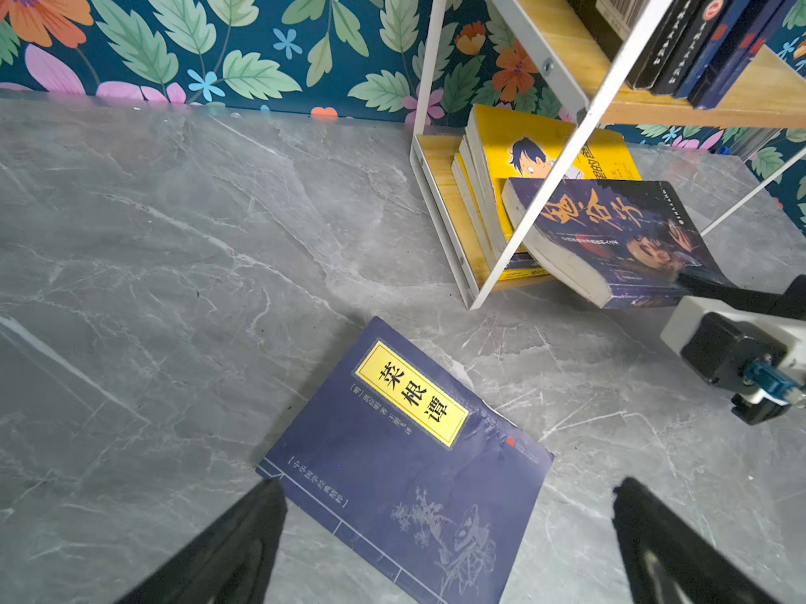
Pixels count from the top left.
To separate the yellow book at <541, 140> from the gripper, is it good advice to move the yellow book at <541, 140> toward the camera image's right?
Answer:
Yes.
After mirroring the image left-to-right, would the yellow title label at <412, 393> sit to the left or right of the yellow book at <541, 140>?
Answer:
Right.
